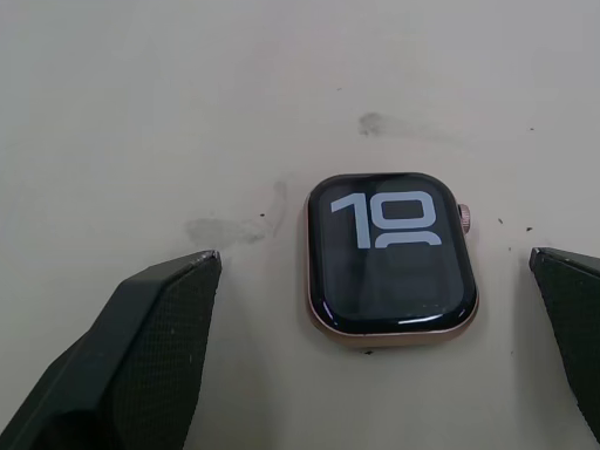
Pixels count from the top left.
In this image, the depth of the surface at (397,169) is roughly 12.0 centimetres.
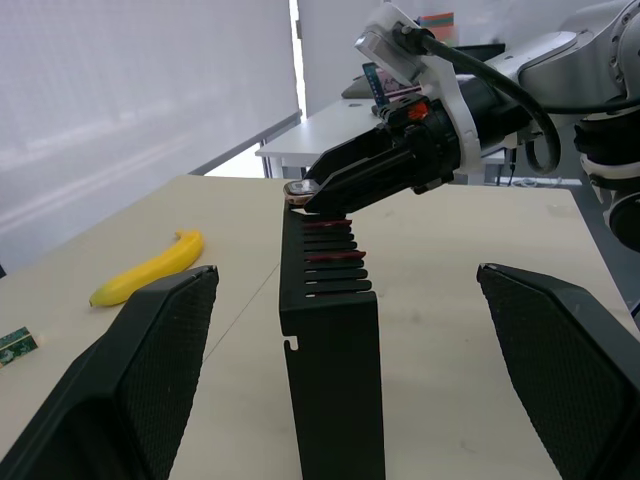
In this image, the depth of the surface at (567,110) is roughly 24.1 centimetres.
